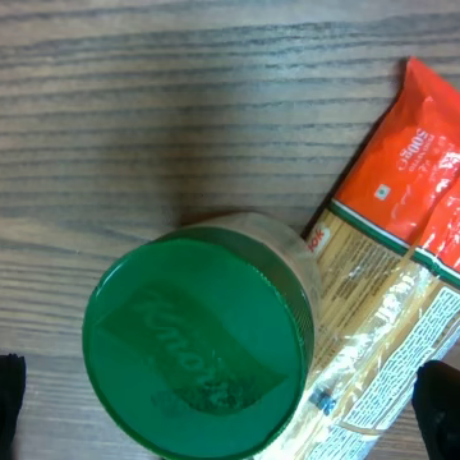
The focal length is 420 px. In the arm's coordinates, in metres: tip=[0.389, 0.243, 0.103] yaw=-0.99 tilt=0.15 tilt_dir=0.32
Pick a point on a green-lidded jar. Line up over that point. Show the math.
Green-lidded jar: at (203, 302)
Where the gripper would land: (216, 340)
Error right in the image ≈ -0.003 m
Error up in the image ≈ 0.009 m
Image right, in the arm's axes = (cos(yaw), sin(yaw)) = (cos(-0.99), sin(-0.99)) = (0.549, -0.836)
Image up, in the arm's axes = (-sin(yaw), cos(yaw)) = (0.836, 0.549)
Move = error right · image right + error up · image up = -0.003 · (0.549, -0.836) + 0.009 · (0.836, 0.549) = (0.006, 0.007) m
New position = tip + move = (0.389, 0.243) + (0.006, 0.007) = (0.395, 0.250) m
Length of the move = √(0.006² + 0.007²) = 0.009 m
Lined up already (within 0.02 m)? 0.009 < 0.02, so yes
